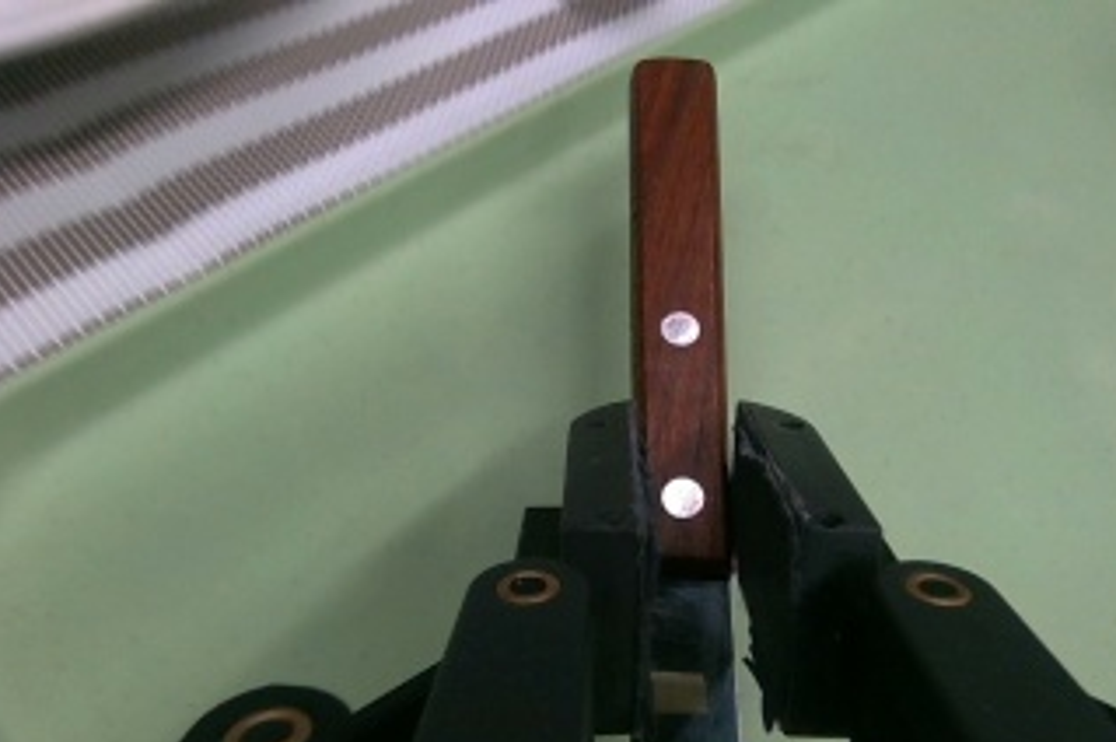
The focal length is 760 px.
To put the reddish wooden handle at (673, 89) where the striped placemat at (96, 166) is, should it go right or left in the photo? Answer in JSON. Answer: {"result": "left"}
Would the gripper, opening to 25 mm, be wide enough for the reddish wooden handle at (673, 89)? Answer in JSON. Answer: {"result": true}
